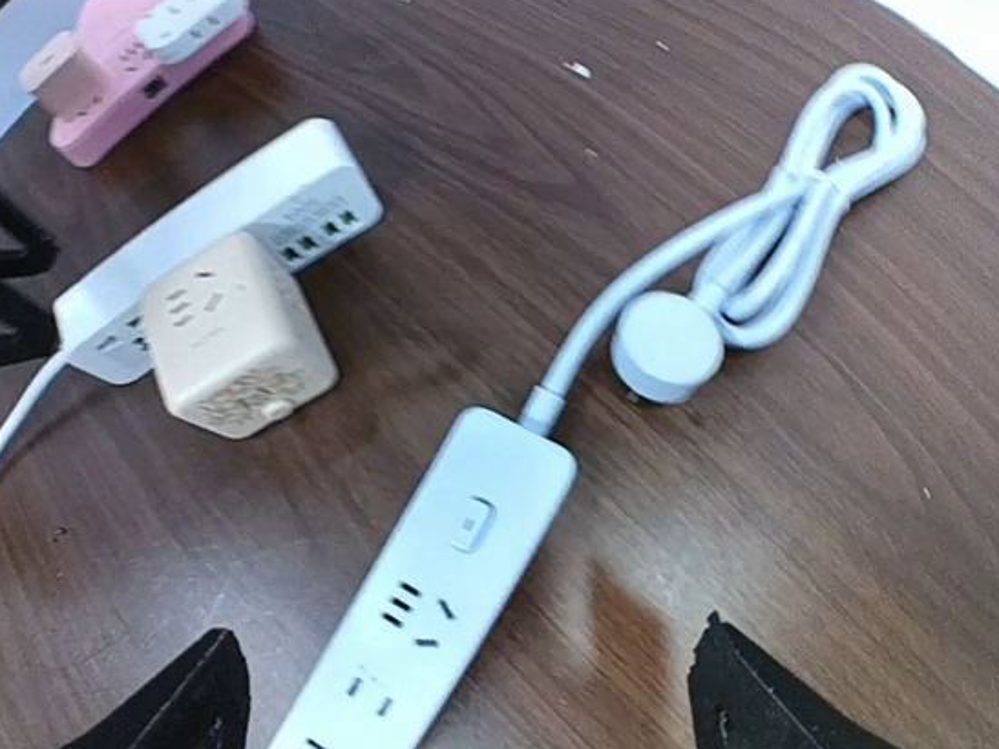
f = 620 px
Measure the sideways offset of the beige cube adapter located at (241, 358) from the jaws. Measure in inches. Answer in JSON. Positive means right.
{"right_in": -3.1}
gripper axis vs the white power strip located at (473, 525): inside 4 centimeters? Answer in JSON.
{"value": false}
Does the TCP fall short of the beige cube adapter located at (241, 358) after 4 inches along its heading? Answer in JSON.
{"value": true}
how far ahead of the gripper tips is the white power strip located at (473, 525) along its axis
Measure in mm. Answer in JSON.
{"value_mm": 96}
